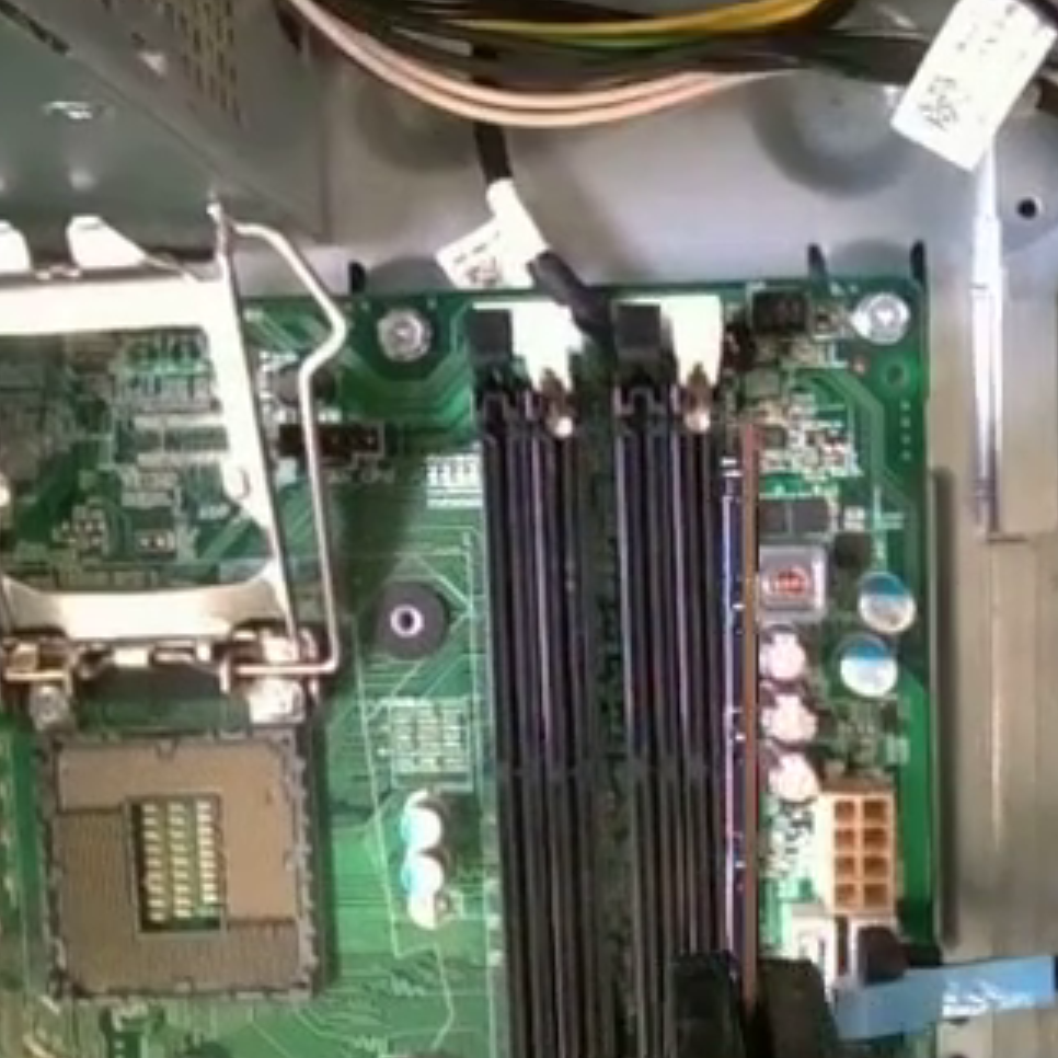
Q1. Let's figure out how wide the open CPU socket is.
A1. about 4.1 cm

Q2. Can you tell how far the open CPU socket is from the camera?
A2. about 20.2 cm

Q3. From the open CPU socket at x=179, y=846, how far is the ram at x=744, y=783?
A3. about 8.9 cm

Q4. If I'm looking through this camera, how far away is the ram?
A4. about 19.4 cm

